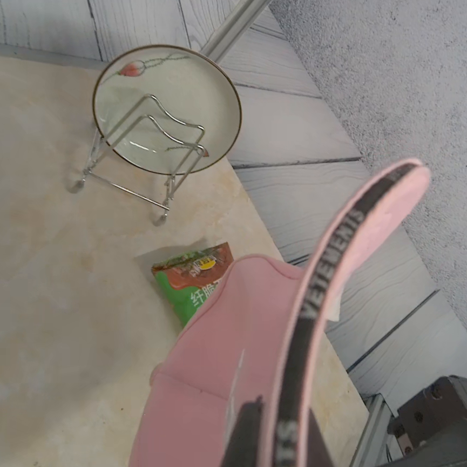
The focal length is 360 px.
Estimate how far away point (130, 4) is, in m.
0.518
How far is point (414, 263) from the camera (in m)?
0.628
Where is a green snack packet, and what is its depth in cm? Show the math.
Pixel: (189, 275)
Edges: (165, 297), (232, 257)
Size in pixels = sqrt((232 - 165)**2 + (297 - 257)**2) = 78 px
Real size ~ 10.5 cm
Depth = focal length * real size / size in pixels = 360 * 10.5 / 78 = 48.5 cm
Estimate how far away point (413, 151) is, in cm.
59.8
